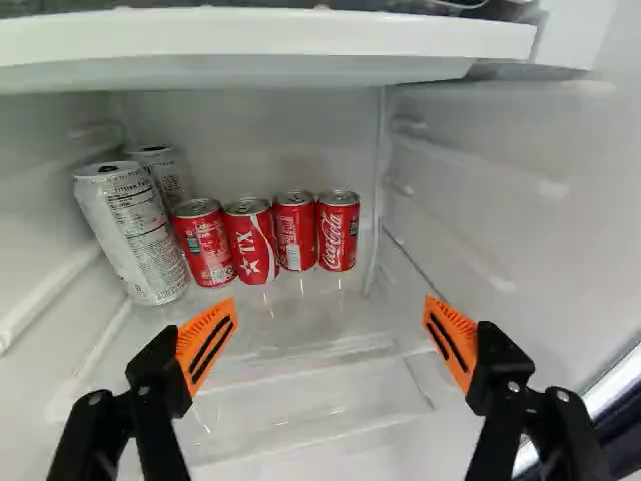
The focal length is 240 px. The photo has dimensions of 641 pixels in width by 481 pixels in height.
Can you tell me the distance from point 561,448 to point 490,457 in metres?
0.033

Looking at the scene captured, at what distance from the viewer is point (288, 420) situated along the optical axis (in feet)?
1.144

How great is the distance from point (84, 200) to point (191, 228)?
91mm

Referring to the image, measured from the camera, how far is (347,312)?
0.501 m

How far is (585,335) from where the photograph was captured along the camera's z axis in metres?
0.157

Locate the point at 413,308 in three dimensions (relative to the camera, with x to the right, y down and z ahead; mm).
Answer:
(132, 91, 375)

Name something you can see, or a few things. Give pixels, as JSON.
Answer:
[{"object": "clear shelf", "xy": [300, 336]}]

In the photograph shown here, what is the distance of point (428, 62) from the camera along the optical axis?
4.91 inches

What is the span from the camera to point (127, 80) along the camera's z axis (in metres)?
0.131

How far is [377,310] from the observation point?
0.503 metres

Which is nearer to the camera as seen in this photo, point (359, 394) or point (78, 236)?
point (78, 236)

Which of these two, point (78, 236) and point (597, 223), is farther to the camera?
point (78, 236)

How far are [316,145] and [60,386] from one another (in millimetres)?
393

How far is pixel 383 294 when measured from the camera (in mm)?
493

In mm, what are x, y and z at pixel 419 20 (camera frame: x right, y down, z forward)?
(41, -106, 107)

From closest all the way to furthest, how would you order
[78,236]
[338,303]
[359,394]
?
[78,236]
[359,394]
[338,303]

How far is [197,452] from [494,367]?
15.14 inches

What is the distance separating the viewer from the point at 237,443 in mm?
323
